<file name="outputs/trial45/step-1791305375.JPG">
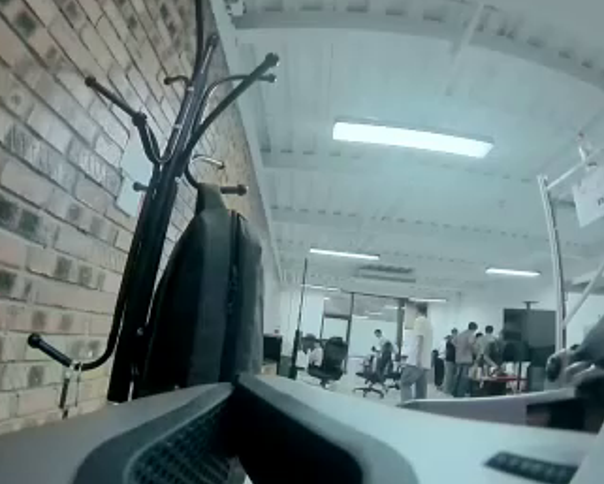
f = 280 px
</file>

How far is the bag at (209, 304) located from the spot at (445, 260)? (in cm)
Somewhere around 411 centimetres.

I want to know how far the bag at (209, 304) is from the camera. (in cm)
Roughly 31 centimetres from the viewpoint.

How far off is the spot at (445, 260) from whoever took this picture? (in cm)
Roughly 387 centimetres.

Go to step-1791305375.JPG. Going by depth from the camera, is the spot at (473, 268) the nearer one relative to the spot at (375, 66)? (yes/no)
No.

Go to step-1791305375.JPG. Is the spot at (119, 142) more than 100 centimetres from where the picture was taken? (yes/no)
No.

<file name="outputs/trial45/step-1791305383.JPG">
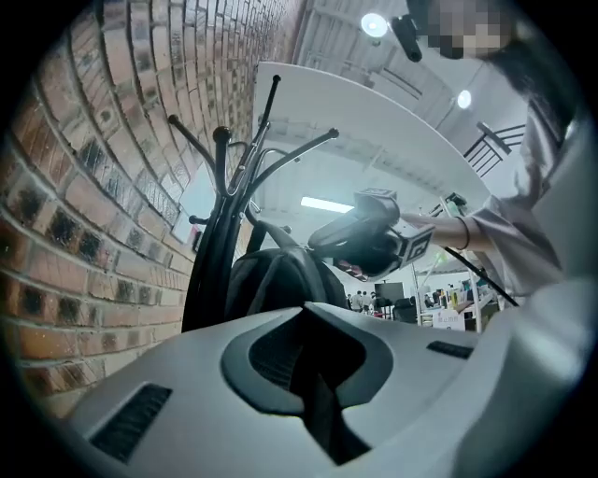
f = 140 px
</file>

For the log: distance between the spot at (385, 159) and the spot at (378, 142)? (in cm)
Best guess: 29 centimetres.

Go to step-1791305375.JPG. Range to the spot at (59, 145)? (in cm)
About 41 centimetres from the camera.

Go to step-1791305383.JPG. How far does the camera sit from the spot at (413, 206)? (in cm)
Close to 219 centimetres.

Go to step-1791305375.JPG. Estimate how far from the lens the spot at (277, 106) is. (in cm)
It's 217 centimetres away.

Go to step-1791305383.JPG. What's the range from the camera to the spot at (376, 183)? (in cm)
Somewhere near 186 centimetres.

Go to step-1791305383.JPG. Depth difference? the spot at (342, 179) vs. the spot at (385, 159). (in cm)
Something like 38 centimetres.

